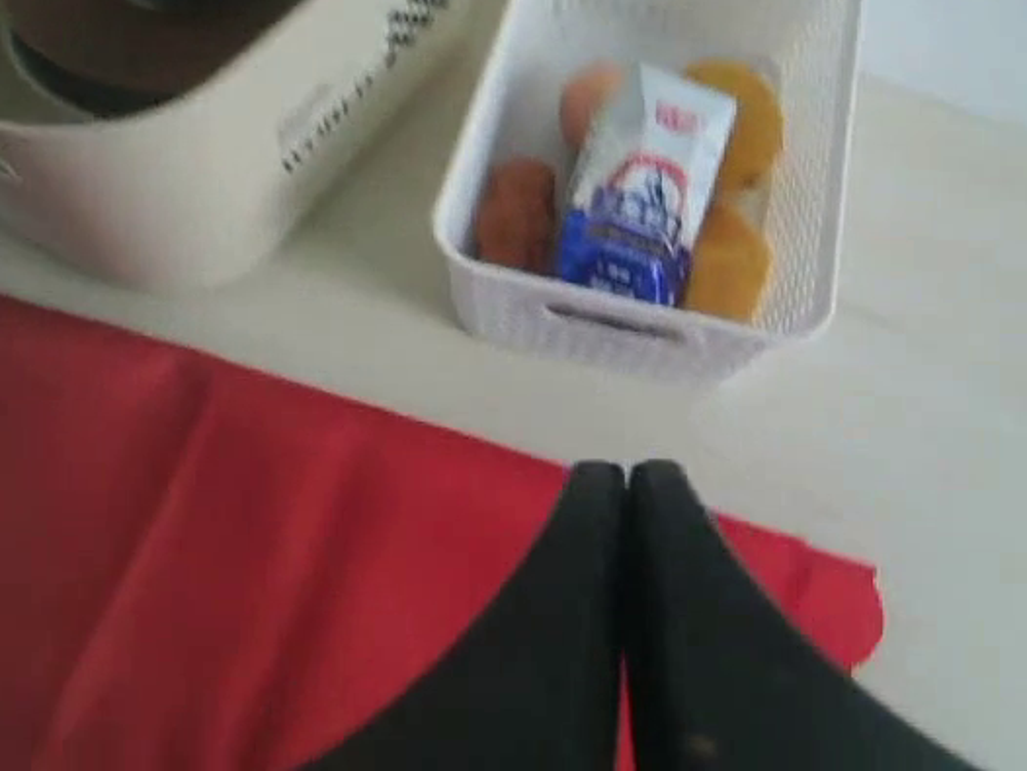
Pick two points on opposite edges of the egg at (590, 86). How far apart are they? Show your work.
Actual size ≈ 4.0 cm
Edges: (562, 133), (608, 60)
Size in the image = √((608 − 562)² + (133 − 60)²) = 86 px
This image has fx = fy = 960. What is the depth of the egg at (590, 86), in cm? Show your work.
Distance from the camera = focal length × actual size ÷ size in the image = 960 × 4.0 ÷ 86 = 44.7 cm
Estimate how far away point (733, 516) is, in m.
0.390
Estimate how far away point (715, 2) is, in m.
0.482
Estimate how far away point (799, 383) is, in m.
0.423
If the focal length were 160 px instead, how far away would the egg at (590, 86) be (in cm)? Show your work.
Distance from the camera = focal length × actual size ÷ size in the image = 160 × 4.0 ÷ 86 = 7.4 cm
